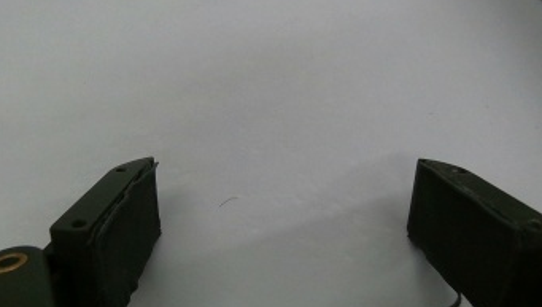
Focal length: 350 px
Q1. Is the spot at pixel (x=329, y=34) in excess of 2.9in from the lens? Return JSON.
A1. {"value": true}

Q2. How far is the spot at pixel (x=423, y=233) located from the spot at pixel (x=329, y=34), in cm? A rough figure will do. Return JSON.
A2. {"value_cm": 8}

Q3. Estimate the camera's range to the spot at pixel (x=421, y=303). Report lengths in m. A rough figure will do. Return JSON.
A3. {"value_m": 0.10}

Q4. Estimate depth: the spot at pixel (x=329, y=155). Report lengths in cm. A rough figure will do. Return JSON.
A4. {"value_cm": 11}

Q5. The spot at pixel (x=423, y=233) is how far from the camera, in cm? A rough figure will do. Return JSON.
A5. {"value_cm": 9}

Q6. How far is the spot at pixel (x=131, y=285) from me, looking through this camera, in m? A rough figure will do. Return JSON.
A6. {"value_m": 0.07}

